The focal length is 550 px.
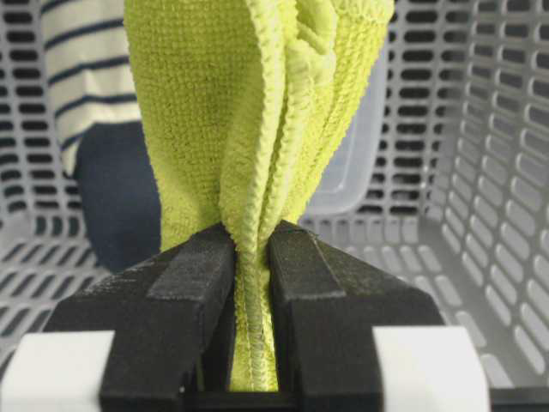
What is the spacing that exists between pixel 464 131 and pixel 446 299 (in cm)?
12.2

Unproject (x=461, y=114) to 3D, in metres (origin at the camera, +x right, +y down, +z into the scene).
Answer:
(0.140, -0.063, 0.388)

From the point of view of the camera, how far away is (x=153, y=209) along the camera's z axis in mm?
357

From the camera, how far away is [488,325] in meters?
0.358

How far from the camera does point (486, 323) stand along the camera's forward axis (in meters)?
0.360

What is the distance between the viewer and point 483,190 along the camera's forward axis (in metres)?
0.371

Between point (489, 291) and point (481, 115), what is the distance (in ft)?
0.392

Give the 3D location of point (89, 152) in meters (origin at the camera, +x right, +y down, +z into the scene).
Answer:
(-0.110, -0.031, 0.341)

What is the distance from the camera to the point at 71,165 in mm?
350

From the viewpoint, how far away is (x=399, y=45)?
0.383 m

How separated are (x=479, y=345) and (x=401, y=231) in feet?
0.398

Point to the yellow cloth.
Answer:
(256, 138)

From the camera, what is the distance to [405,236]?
0.444 m

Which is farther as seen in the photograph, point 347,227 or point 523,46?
point 347,227

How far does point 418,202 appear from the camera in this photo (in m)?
0.441

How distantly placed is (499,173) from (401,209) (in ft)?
0.367
